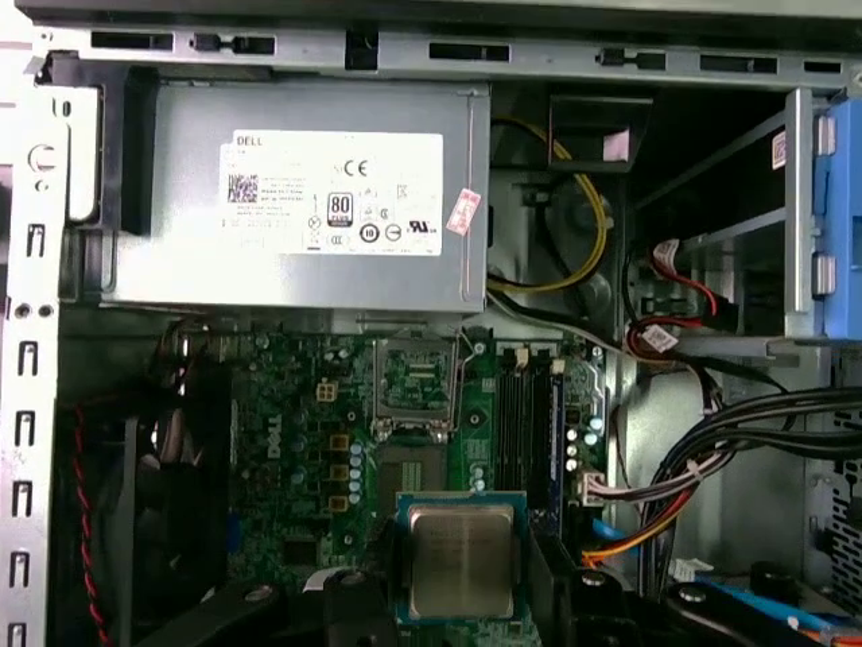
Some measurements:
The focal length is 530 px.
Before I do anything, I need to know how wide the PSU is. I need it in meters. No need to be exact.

roughly 0.08 meters

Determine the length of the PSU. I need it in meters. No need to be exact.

I'd say 0.11 meters.

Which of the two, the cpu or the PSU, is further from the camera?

The PSU is the farther one.

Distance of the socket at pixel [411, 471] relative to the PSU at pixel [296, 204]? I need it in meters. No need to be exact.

Close to 0.19 meters.

